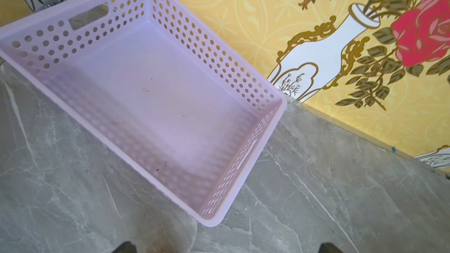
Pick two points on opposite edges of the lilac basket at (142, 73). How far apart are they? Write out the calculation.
Actual span ≈ 34.0 cm
Edge pixels: (60, 3), (253, 164)
Apparent span = √((253 - 60)² + (164 - 3)²) = 251 px
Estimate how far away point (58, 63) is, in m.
0.30
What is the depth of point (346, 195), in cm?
43.3
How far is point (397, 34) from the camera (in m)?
0.34
